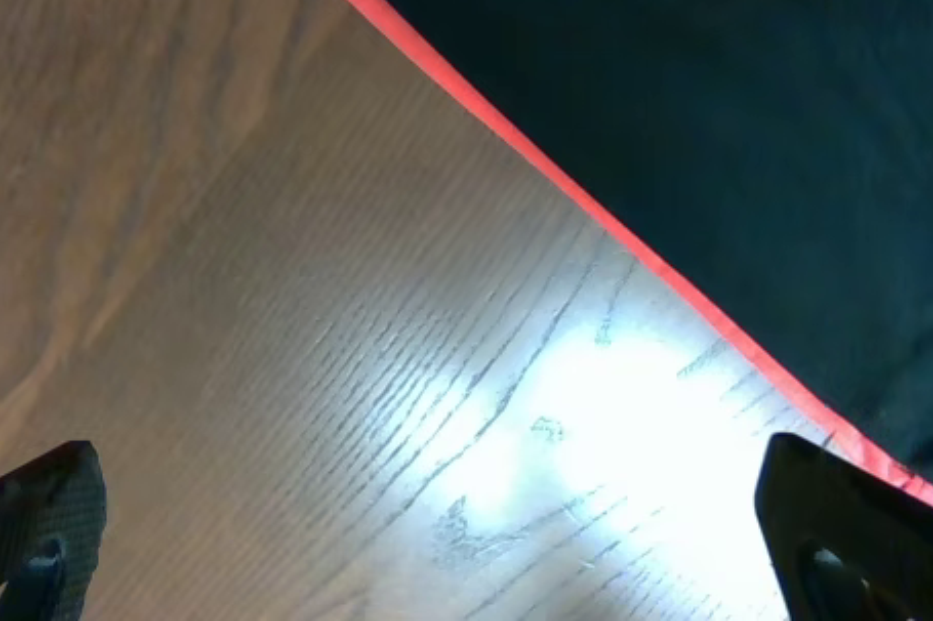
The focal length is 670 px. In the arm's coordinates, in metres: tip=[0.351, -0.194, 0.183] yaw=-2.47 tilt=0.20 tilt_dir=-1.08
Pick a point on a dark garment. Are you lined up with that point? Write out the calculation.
Dark garment: at (784, 54)
Going straight down, the gripper lands at: (411, 227)
Offset right in the image ≈ 0.147 m
Offset up in the image ≈ 0.072 m
Image right, in the arm's axes = (cos(yaw), sin(yaw)) = (cos(-2.47), sin(-2.47)) = (-0.783, -0.622)
Image up, in the arm's axes = (-sin(yaw), cos(yaw)) = (0.622, -0.783)
Move = offset right × image right + offset up × image up = 0.147 × (-0.783, -0.622) + 0.072 × (0.622, -0.783) = (-0.070, -0.148) m
Goal = tip + move = (0.351, -0.194) + (-0.070, -0.148) = (0.281, -0.342) m
Length of the move = √((-0.070)² + (-0.148)²) = 0.164 m
Lined up (within 0.02 m)? 0.164 ≥ 0.02, so no
